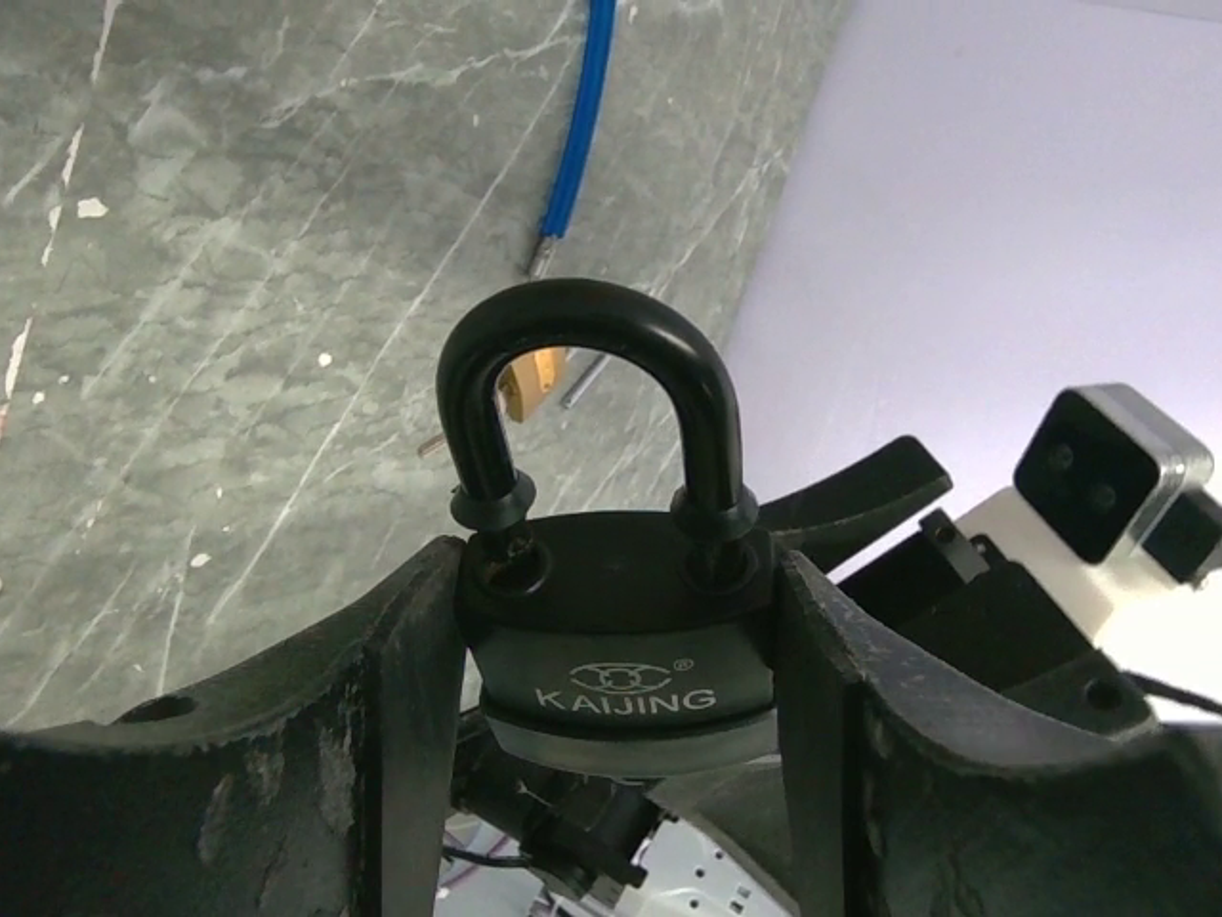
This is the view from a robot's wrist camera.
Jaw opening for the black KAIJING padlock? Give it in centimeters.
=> My estimate is 4.6cm.
